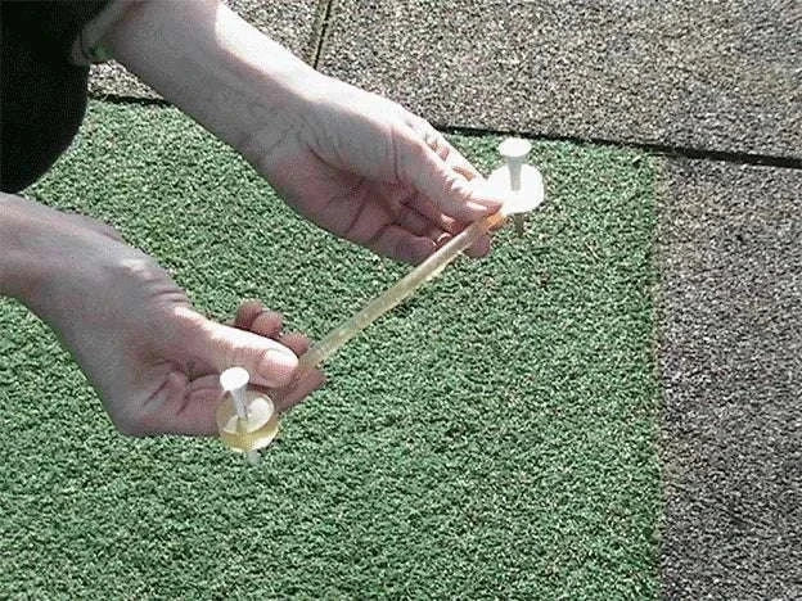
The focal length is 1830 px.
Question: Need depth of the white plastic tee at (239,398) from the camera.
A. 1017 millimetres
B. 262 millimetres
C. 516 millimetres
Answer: A

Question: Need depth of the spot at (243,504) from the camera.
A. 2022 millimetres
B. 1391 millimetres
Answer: B

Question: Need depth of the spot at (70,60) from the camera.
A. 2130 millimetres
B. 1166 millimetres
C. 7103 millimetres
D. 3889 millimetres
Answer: B

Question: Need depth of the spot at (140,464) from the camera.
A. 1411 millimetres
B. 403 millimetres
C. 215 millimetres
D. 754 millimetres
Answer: A

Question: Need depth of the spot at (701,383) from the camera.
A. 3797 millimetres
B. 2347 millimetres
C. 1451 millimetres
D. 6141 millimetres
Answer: C

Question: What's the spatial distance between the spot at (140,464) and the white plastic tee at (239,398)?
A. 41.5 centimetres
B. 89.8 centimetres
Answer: A

